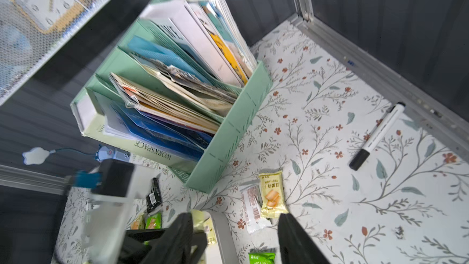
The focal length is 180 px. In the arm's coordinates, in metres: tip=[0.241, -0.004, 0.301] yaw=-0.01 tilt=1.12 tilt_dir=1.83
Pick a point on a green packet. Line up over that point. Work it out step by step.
Green packet: pixel (263, 259)
Spot straight below the gripper: (319, 241)
Gap right in the image ≈ -0.099 m
Gap up in the image ≈ -0.026 m
Image right, in the arm's axes = (cos(yaw), sin(yaw)) = (cos(-0.01), sin(-0.01)) = (1.000, -0.010)
Image up, in the arm's axes = (-sin(yaw), cos(yaw)) = (0.010, 1.000)
Move = gap right × image right + gap up × image up = -0.099 × (1.000, -0.010) + (-0.026) × (0.010, 1.000) = (-0.099, -0.025) m
Goal = tip + move = (0.241, -0.004) + (-0.099, -0.025) = (0.142, -0.029) m
Distance to move = √((-0.099)² + (-0.025)²) = 0.102 m
Lined up already (within 0.02 m)? 0.102 ≥ 0.02, so no
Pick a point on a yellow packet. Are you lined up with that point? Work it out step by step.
Yellow packet: pixel (274, 208)
Spot straight below the gripper: (319, 241)
Gap right in the image ≈ -0.070 m
Gap up in the image ≈ 0.051 m
Image right, in the arm's axes = (cos(yaw), sin(yaw)) = (cos(-0.01), sin(-0.01)) = (1.000, -0.010)
Image up, in the arm's axes = (-sin(yaw), cos(yaw)) = (0.010, 1.000)
Move = gap right × image right + gap up × image up = -0.070 × (1.000, -0.010) + 0.051 × (0.010, 1.000) = (-0.069, 0.052) m
Goal = tip + move = (0.241, -0.004) + (-0.069, 0.052) = (0.172, 0.048) m
Distance to move = √((-0.069)² + 0.052²) = 0.086 m
Lined up (within 0.02 m)? 0.086 ≥ 0.02, so no
